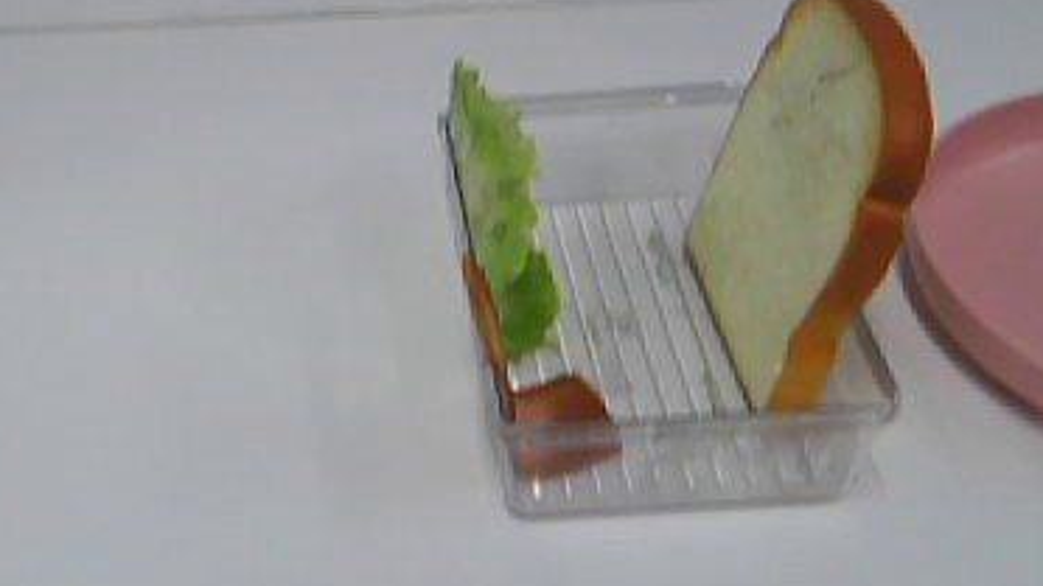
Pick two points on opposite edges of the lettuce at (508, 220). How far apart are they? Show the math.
True size ≈ 10.5 cm
Endpoints: (481, 80), (534, 350)
Size in pixels = sqrt((534 - 481)^2 + (350 - 80)^2) = 275 px
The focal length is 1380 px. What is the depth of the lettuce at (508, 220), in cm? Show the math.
Distance = focal length * true size / size in pixels = 1380 * 10.5 / 275 = 52.7 cm
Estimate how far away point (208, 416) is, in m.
0.530
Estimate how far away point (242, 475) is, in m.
0.509
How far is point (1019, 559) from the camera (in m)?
0.473
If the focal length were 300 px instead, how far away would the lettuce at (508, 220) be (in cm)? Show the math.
Distance = focal length * true size / size in pixels = 300 * 10.5 / 275 = 11.5 cm
